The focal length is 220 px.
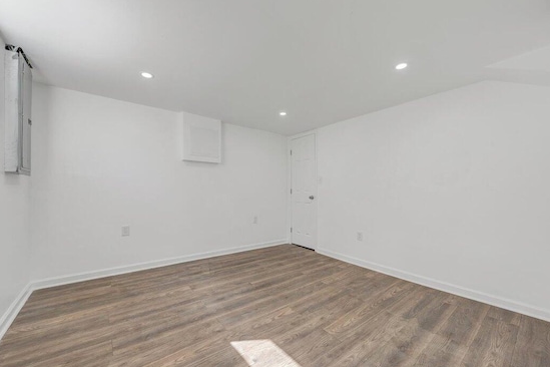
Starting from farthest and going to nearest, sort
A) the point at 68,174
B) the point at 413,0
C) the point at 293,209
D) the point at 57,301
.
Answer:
the point at 293,209 > the point at 68,174 > the point at 57,301 > the point at 413,0

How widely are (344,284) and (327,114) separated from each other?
7.80ft

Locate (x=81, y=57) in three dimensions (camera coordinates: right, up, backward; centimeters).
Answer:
(-172, 111, -198)

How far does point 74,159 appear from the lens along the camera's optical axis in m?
2.62

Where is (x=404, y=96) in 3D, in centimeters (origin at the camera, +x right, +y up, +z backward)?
(157, 104, -273)

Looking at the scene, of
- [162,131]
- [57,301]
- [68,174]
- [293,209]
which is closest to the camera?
[57,301]

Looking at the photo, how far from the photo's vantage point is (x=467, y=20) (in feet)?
5.01

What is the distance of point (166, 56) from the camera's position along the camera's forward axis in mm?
1955

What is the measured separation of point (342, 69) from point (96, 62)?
229 cm

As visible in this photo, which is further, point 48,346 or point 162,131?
point 162,131

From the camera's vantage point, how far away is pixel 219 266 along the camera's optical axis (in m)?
3.16

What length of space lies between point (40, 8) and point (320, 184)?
11.9ft

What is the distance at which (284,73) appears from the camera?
2210 mm

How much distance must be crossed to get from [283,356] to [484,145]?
8.88ft

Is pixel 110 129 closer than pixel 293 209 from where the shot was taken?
Yes

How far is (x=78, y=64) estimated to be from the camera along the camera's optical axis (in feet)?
6.85

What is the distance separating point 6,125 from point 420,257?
4.29 meters

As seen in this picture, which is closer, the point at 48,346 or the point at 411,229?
the point at 48,346

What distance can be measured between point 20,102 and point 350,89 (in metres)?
3.12

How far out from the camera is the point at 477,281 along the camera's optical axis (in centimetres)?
222

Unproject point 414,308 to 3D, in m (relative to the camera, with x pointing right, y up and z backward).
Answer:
(1.32, -1.19, -2.05)

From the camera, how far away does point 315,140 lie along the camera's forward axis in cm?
413

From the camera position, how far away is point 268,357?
4.61ft
